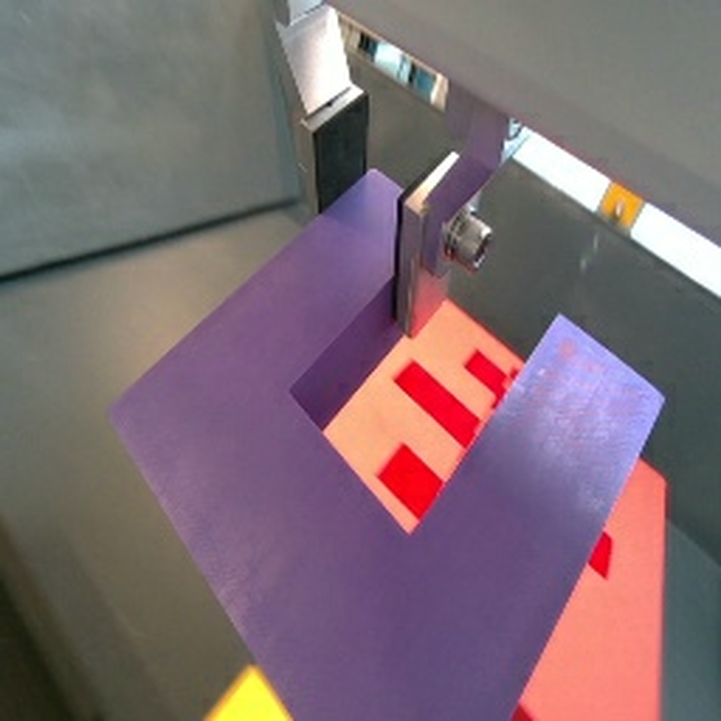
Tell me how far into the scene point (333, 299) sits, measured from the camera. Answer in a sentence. The depth of point (333, 299) is 7 inches.
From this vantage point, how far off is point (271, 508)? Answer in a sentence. From where the picture was taken, point (271, 508) is about 6 inches away.
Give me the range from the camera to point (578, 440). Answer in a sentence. The distance between the camera and point (578, 440) comes out to 6 inches.
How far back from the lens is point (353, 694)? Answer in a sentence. Point (353, 694) lies at roughly 5 inches from the camera.
